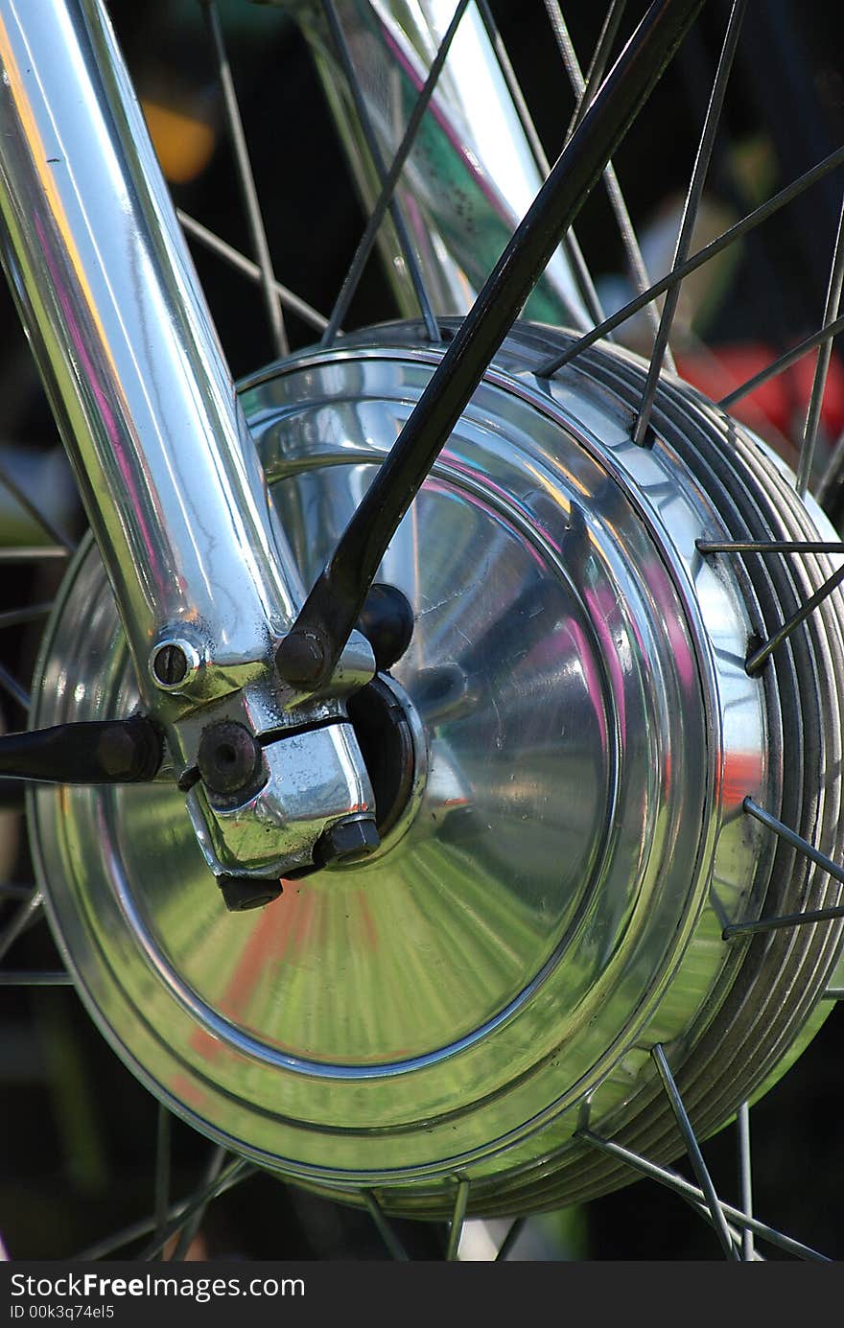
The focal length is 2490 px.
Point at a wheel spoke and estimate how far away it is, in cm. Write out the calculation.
Pixel: (701, 1197)
Edge pixels: (578, 1133), (829, 1261)
Span in the image = sqrt((829 - 578)^2 + (1261 - 1133)^2) = 282 px
True span: about 7.2 cm
Distance = focal length * true span / span in the image = 2490 * 7.2 / 282 = 63.6 cm
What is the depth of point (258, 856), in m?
0.580
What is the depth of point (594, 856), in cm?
60.2
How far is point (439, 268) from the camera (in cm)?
75.1
